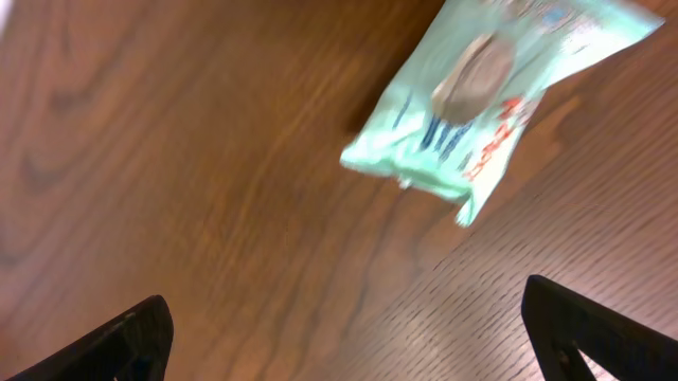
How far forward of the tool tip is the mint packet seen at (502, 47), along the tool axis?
I'd say 93mm.
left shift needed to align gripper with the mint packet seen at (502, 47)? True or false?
false
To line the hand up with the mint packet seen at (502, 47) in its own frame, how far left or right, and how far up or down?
Move 73mm right and 66mm up.
